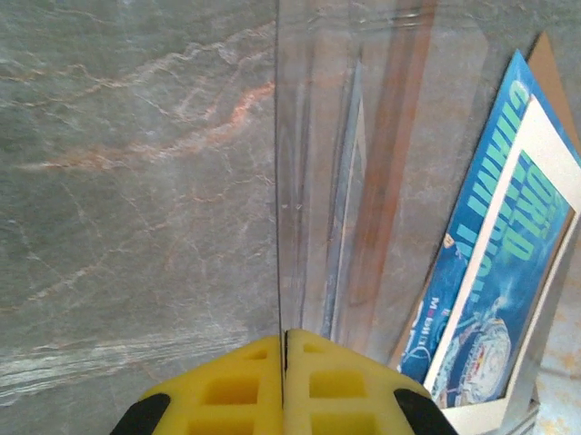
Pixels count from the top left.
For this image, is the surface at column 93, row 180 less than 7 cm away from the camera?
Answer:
No
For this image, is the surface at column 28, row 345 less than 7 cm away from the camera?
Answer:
No
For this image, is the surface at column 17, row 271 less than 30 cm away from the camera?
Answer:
Yes
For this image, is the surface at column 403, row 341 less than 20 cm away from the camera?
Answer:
No
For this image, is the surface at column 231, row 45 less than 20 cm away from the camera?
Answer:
Yes
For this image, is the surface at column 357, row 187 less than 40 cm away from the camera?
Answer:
Yes
